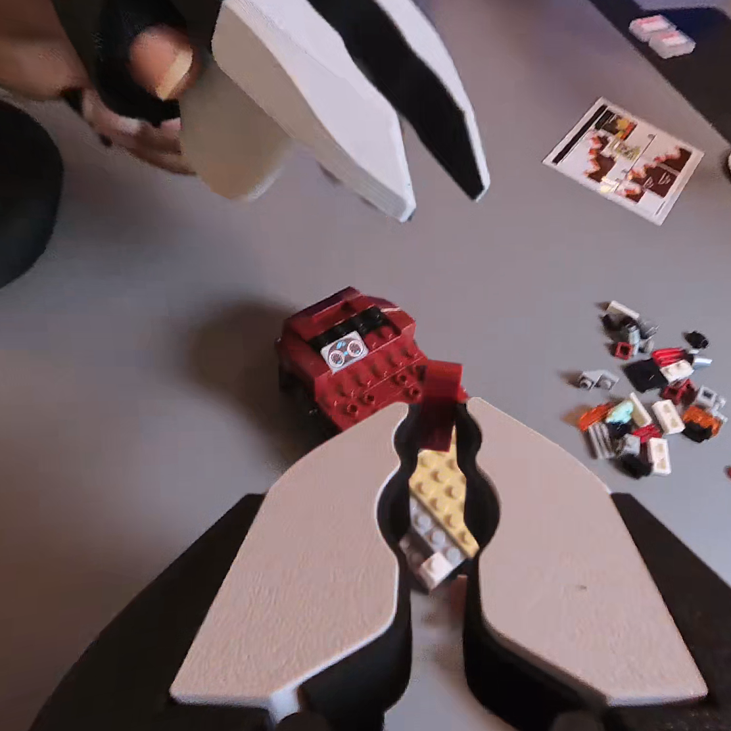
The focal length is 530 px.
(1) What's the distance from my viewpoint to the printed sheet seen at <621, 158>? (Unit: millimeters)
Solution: That's 353 millimeters.
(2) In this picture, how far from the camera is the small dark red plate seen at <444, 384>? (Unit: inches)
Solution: The depth is 5.4 inches.
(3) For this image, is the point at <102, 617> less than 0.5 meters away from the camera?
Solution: yes
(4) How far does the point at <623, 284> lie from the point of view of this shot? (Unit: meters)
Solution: It's 0.285 meters away.
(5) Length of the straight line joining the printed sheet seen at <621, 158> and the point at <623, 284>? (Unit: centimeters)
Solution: 11.6 centimeters
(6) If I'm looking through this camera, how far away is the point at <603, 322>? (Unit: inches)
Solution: I'd estimate 10.5 inches.
